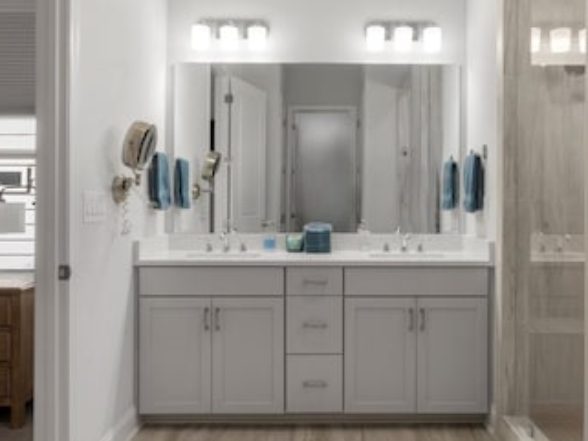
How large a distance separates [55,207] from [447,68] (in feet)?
8.04

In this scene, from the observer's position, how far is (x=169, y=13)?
13.8 ft

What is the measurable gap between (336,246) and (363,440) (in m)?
1.17

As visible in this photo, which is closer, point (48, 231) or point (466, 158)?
point (48, 231)

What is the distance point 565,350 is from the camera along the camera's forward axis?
2596mm

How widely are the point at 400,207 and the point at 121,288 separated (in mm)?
1647

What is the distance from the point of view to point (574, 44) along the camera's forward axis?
2478 mm

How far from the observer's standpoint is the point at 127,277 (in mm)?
3478

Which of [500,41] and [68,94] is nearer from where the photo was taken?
[68,94]

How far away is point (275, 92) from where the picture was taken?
13.7 ft

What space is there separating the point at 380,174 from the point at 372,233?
1.12ft

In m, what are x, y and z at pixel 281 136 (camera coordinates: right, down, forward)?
(-0.07, -0.48, 4.16)

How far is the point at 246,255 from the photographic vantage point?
4.00 metres

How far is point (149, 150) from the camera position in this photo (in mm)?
3413

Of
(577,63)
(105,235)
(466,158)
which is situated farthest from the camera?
(466,158)

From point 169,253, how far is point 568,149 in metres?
2.30

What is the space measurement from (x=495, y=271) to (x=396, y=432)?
0.92m

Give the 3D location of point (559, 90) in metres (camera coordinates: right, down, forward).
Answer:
(0.98, -0.48, 2.64)

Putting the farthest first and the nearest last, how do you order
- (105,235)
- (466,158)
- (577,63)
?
1. (466,158)
2. (105,235)
3. (577,63)

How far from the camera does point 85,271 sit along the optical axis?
2829 mm

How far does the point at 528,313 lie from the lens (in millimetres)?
3160

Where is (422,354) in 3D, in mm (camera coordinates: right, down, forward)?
(638, 663, 3585)

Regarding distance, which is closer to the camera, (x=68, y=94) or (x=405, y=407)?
(x=68, y=94)
